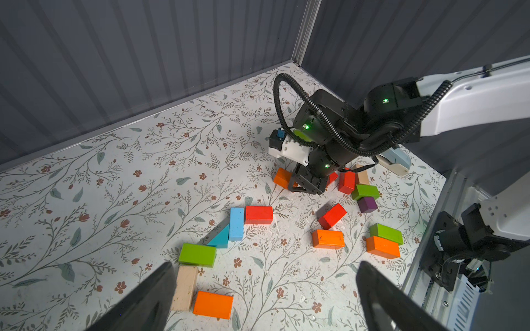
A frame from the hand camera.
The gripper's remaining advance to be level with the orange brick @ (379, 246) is 22 centimetres.
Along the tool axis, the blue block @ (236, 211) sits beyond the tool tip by 24 centimetres.
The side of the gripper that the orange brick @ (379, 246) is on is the right.
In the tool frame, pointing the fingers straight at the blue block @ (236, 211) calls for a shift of 6 centimetres to the left and 17 centimetres down.
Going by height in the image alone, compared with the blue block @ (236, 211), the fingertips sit lower.
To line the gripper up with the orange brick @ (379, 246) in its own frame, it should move 25 centimetres to the right and 24 centimetres down.
